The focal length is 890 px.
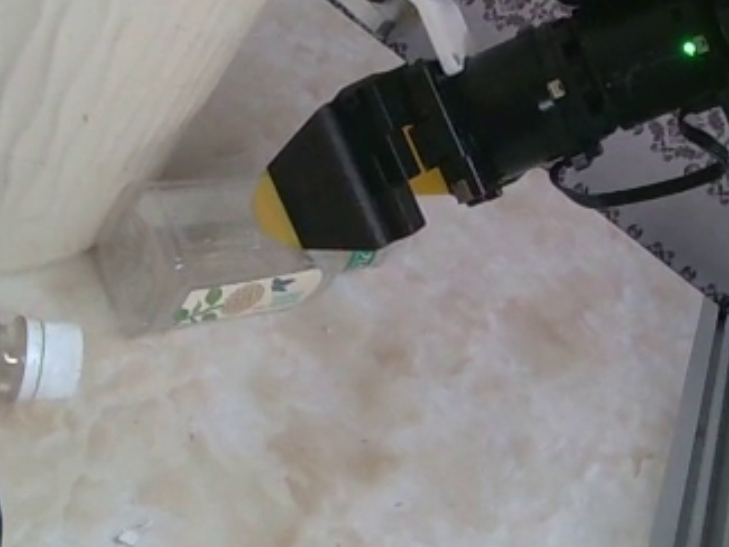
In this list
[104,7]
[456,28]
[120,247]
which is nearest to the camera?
[104,7]

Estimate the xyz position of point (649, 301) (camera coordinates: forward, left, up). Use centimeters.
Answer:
(63.7, -20.8, -2.0)

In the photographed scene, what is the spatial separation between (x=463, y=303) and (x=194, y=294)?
193 mm

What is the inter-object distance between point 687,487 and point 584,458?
0.077m

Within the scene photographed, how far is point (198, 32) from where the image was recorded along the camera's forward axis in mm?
331

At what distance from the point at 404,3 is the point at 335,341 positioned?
0.608ft

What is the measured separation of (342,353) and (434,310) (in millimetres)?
79

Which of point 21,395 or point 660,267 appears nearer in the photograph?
point 21,395

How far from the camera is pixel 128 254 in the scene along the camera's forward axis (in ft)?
1.373

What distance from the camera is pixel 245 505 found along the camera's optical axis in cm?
39.1

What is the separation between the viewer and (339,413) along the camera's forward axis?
444 millimetres

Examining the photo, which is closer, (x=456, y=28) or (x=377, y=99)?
(x=377, y=99)

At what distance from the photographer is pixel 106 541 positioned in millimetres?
355

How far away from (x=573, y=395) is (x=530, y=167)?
8.28 inches

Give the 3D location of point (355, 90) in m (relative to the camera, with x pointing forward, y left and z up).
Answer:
(0.336, 0.003, 0.071)

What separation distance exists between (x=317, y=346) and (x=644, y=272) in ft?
1.016

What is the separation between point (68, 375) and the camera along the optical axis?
13.53 inches

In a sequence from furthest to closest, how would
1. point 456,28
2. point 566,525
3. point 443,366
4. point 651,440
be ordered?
point 651,440, point 443,366, point 566,525, point 456,28

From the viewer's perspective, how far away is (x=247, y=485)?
1.303ft

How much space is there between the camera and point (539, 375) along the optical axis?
53.1cm

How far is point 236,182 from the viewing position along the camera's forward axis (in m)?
0.451

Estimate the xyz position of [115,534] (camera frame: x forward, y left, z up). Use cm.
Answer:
(35.9, 9.5, -9.9)

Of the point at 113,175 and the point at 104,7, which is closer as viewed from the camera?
the point at 104,7
